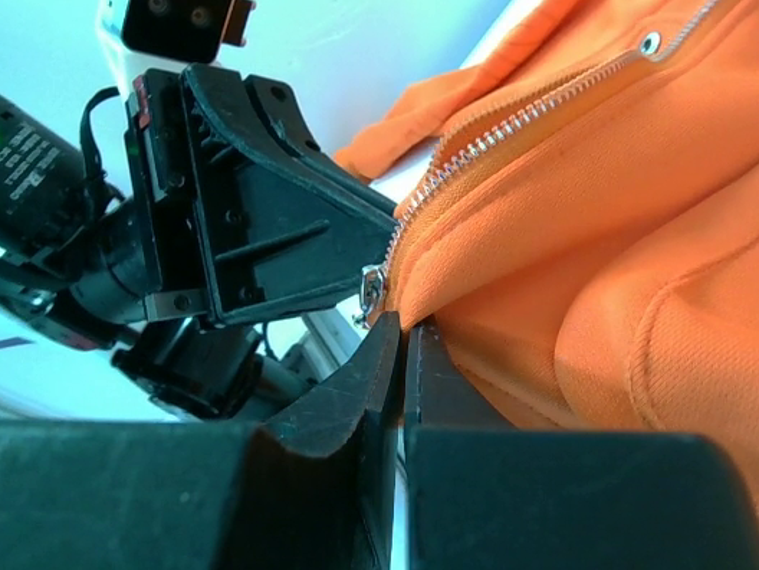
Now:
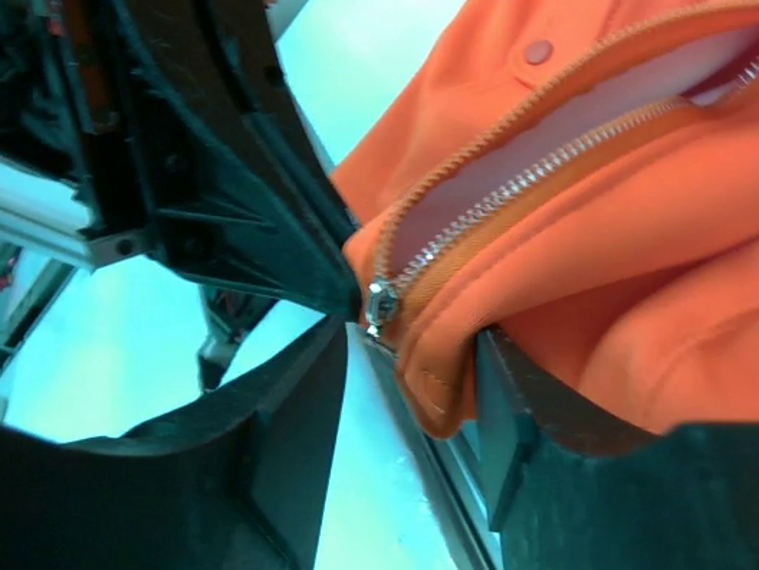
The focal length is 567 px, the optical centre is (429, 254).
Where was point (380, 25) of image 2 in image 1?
hidden
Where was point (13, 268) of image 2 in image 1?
hidden
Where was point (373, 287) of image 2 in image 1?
moved
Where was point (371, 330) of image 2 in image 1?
moved
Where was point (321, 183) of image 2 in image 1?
moved
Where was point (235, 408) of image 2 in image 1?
on the gripper
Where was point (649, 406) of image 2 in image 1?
hidden
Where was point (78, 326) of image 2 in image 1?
hidden
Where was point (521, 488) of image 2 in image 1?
on the gripper
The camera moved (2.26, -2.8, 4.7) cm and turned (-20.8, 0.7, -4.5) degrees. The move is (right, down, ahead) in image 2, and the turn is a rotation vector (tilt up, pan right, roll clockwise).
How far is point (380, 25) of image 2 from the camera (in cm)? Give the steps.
Same point in image 1: hidden, so can't triangulate
Estimated depth ≈ 47.7 cm
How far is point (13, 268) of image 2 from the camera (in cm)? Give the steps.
Same point in image 1: hidden, so can't triangulate
Estimated depth ≈ 111.8 cm
